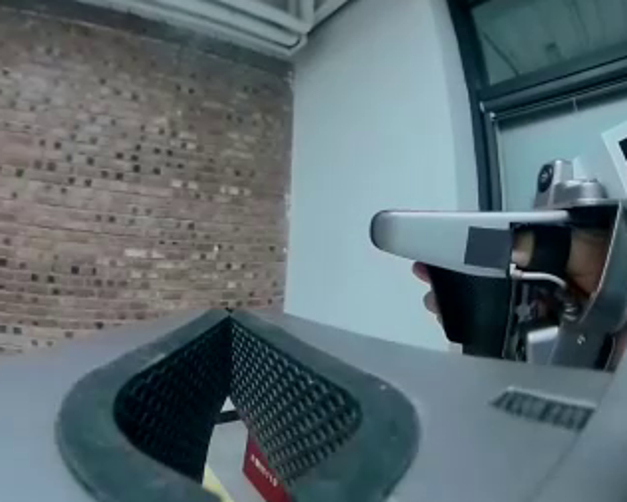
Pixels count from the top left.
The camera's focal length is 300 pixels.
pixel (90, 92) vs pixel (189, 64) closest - Pixel (90, 92)
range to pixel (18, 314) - 1.04 m
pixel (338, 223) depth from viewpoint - 1.70 m
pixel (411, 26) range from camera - 1.22 m
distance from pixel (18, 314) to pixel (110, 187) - 0.81 m
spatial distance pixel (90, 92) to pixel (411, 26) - 1.70 m
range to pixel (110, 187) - 1.26 m
